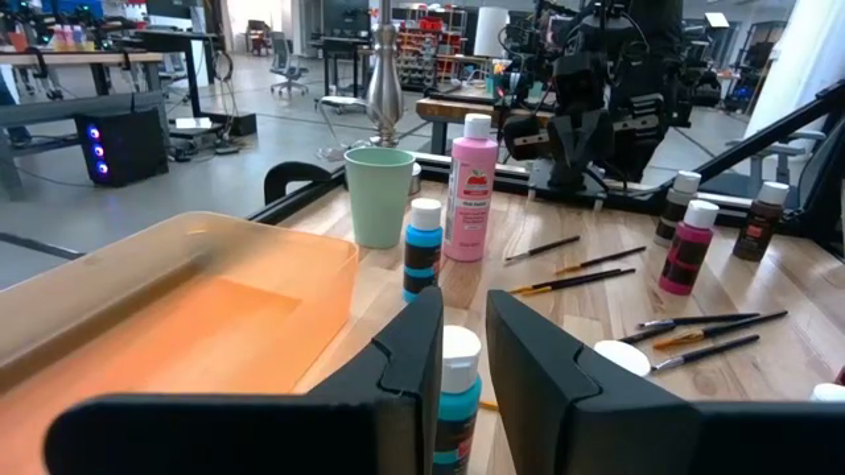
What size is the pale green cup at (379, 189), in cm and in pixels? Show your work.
True size ≈ 12.3 cm
Endpoints: (379, 148), (379, 247)
Size in pixels = 247 − 148 = 99 px
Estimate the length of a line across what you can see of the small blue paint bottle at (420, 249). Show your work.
True size ≈ 3.1 cm
Endpoints: (406, 249), (440, 251)
Size in pixels = √((440 − 406)² + (251 − 249)²) = 34 px
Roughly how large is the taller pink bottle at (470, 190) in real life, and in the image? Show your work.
True size ≈ 16.2 cm
Endpoints: (463, 261), (479, 115)
Size in pixels = √((479 − 463)² + (261 − 115)²) = 147 px
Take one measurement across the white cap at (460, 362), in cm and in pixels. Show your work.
True size ≈ 3.0 cm
Endpoints: (459, 393), (462, 327)
Size in pixels = √((462 − 459)² + (393 − 327)²) = 66 px
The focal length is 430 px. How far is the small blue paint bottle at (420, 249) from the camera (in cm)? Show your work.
Depth = focal length × true size / size in pixels = 430 × 3.1 / 34 = 39.2 cm
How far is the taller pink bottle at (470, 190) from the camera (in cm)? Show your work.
Depth = focal length × true size / size in pixels = 430 × 16.2 / 147 = 47.4 cm
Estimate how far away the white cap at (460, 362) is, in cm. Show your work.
Depth = focal length × true size / size in pixels = 430 × 3.0 / 66 = 19.5 cm
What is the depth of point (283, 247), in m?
0.389
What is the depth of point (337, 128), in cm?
447.0
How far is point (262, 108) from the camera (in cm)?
477.0
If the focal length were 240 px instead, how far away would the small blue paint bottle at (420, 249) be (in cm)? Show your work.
Depth = focal length × true size / size in pixels = 240 × 3.1 / 34 = 21.9 cm
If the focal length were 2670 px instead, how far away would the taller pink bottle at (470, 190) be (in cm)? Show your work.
Depth = focal length × true size / size in pixels = 2670 × 16.2 / 147 = 294.2 cm
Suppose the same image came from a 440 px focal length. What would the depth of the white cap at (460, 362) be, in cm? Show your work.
Depth = focal length × true size / size in pixels = 440 × 3.0 / 66 = 20.0 cm
